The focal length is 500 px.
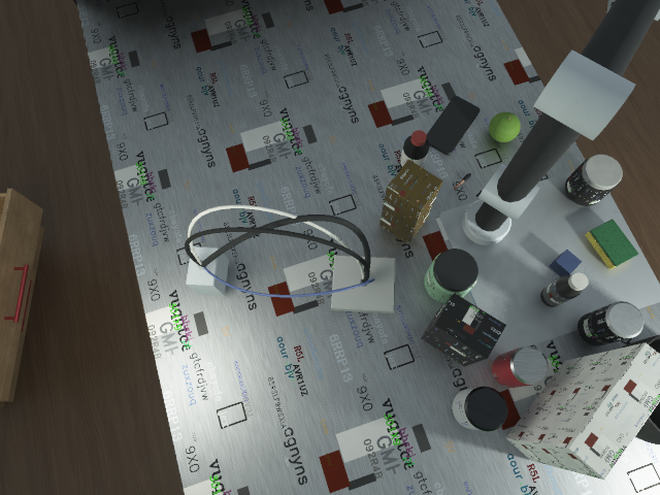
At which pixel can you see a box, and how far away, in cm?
[408,201], 88.8 cm

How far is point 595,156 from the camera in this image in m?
1.02

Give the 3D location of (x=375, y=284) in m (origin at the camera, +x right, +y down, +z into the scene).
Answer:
(0.093, 0.074, 1.018)

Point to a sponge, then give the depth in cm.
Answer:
(612,243), 102.7 cm

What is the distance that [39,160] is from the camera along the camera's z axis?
1.86 m

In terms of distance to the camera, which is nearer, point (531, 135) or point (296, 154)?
point (531, 135)

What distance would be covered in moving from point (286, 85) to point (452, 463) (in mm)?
901

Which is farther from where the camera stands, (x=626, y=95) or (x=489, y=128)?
(x=489, y=128)

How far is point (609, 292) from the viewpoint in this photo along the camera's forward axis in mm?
1025

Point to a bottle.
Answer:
(416,149)

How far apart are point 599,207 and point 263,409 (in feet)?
2.71

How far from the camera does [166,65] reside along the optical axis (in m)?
1.23

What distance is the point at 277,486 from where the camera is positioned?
0.93 m

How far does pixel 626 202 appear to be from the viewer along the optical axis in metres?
1.74

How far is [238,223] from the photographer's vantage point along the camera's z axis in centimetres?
109.4

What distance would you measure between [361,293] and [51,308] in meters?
1.21

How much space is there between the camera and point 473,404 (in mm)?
860

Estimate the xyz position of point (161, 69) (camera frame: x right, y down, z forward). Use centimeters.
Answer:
(-41.3, -43.6, 122.5)

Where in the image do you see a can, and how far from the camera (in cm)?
(611, 324), 88.4 cm

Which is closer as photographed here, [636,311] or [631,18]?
[631,18]

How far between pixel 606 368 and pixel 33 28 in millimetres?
2343
